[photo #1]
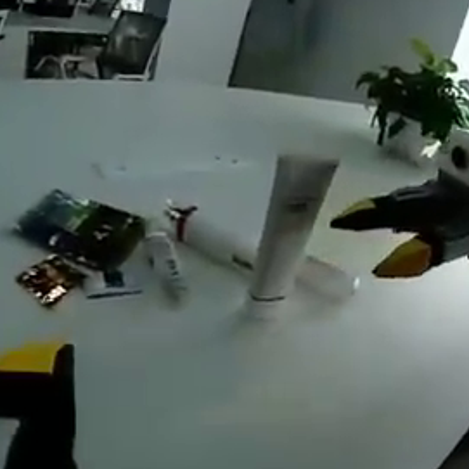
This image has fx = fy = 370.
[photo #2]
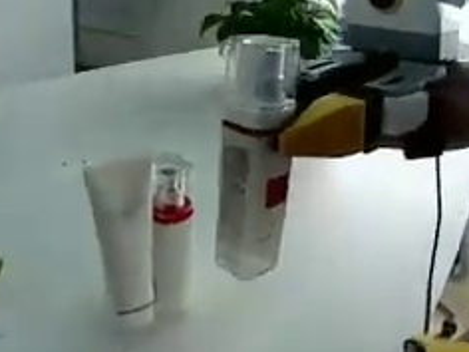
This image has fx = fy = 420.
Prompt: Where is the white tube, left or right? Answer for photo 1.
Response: Right

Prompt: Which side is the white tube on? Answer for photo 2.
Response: Left

